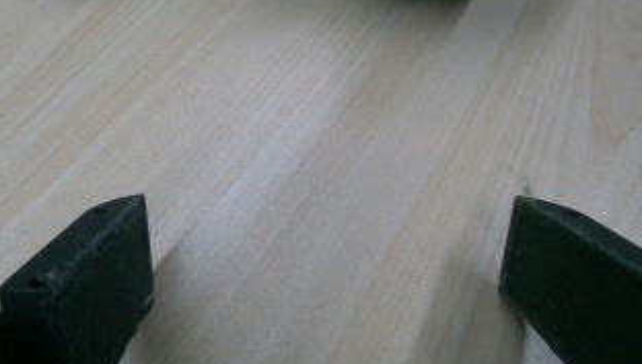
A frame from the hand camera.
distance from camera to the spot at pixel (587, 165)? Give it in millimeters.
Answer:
125 mm
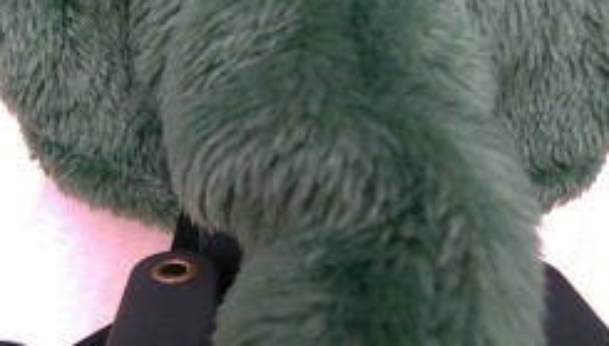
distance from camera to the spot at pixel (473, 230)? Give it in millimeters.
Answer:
64 mm
